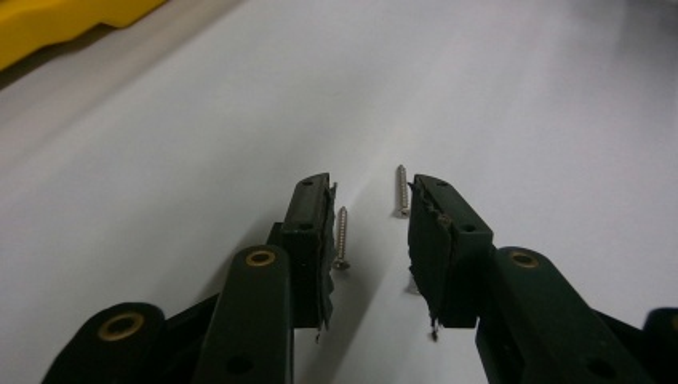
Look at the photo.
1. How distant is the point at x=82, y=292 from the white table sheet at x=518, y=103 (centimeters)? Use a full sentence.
The real-world distance between the white table sheet at x=518, y=103 and the point at x=82, y=292 is approximately 20.3 cm.
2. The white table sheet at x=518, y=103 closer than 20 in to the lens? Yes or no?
Yes.
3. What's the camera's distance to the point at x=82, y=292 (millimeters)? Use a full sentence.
Relative to the camera, the point at x=82, y=292 sits at a depth of 106 mm.
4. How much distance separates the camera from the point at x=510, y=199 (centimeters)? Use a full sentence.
The point at x=510, y=199 has a depth from the camera of 14.9 cm.
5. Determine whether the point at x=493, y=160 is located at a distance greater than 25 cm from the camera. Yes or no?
No.
